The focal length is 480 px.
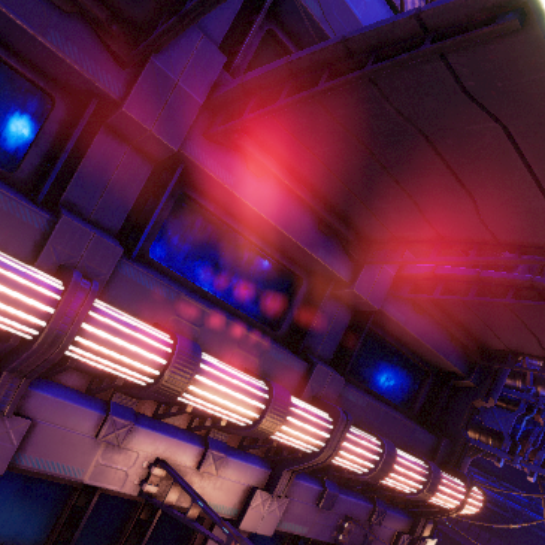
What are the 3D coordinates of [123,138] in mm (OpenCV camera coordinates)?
(-2046, -1793, 6532)

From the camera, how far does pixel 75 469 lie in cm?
619

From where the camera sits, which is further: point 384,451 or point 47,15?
point 384,451

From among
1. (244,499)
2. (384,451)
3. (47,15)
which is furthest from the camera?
(384,451)

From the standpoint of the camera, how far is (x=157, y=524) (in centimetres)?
788

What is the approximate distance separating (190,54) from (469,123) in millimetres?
3614

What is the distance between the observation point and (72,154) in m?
6.30

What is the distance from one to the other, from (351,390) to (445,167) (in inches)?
197

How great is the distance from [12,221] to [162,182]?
222 cm

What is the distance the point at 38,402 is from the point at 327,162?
5.08 meters

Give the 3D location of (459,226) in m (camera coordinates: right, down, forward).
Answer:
(2.63, -0.62, 7.11)

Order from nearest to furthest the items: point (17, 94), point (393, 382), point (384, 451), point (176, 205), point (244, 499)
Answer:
point (17, 94)
point (176, 205)
point (244, 499)
point (384, 451)
point (393, 382)

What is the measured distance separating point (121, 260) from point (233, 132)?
2399 mm

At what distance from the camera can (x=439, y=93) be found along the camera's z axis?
15.9 feet

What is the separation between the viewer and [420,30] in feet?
14.1

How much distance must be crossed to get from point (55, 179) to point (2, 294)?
2.06 metres

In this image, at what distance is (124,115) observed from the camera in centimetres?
609

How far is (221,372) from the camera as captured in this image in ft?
21.3

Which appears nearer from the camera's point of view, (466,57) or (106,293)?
(466,57)

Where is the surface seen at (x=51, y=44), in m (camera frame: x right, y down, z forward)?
(-2.55, -2.59, 5.55)

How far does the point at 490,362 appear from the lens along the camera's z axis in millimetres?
12159

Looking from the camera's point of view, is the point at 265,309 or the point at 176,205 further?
the point at 265,309

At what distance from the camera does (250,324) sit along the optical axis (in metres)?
8.38
